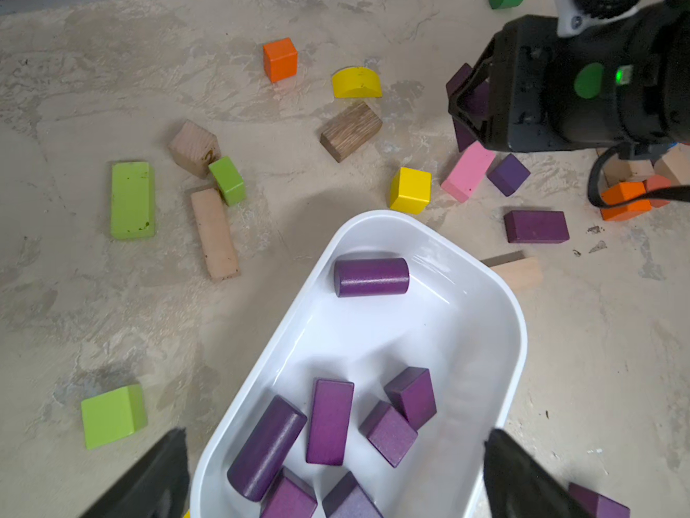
After a horizontal flip of the picture, would the pink bar at (467, 175) sit further to the right or left than the purple cube at (331, 393)?
(1) left
(2) right
(1) left
When a scanner sweeps this picture from top to bottom, does it reach the pink bar at (467, 175) earlier than the purple cube at (331, 393)?
(1) no
(2) yes
(2) yes
From the camera's view, which side of the pink bar at (467, 175) should I push, right or left, to slide it away from the purple cube at (331, 393)?
(1) left
(2) right
(1) left
